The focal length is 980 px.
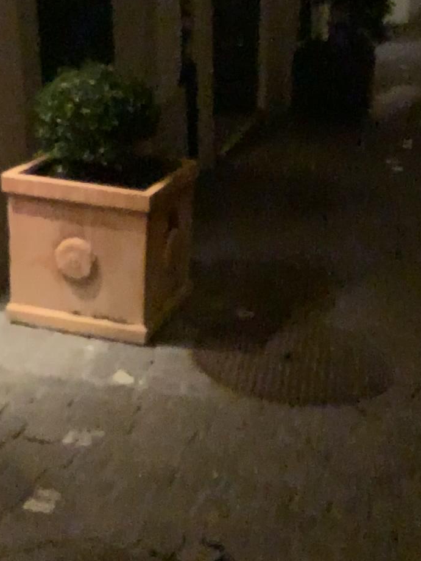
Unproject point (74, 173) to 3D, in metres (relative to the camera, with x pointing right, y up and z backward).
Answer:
(-0.47, 0.37, -3.39)

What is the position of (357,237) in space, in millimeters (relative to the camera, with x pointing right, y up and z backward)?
(721, 211, -4824)

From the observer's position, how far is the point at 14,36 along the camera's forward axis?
13.2ft

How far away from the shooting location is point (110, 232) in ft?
11.2

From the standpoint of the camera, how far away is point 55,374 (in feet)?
10.5

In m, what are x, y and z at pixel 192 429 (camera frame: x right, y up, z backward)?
(-0.05, -0.44, -2.90)

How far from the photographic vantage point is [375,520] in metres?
2.47

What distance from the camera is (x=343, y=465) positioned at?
2731 millimetres

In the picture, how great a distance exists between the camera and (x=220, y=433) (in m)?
2.88

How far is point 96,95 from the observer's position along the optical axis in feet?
11.2

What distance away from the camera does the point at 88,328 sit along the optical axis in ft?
11.4

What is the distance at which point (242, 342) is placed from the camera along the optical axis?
3531 mm
